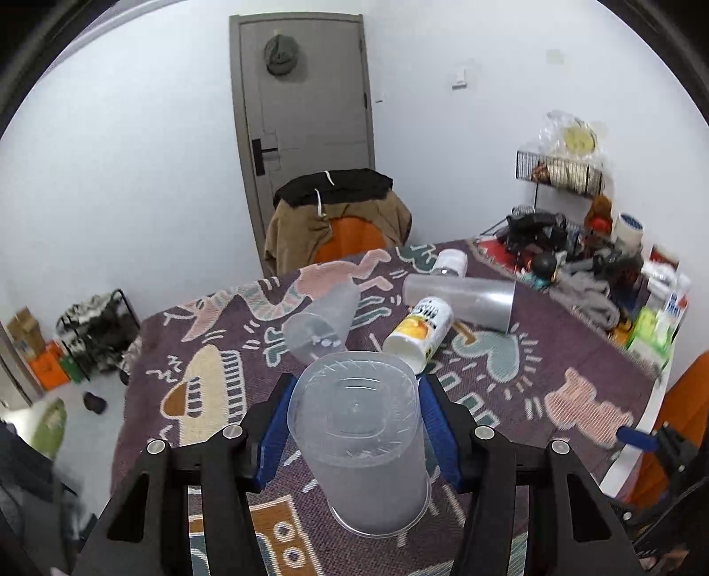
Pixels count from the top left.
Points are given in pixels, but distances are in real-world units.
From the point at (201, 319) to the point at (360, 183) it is 858 millimeters.
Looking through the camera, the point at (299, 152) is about 1489 millimeters away.
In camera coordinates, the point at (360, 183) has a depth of 1054 millimeters.
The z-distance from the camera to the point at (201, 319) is 467 millimeters.
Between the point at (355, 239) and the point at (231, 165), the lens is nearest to the point at (355, 239).
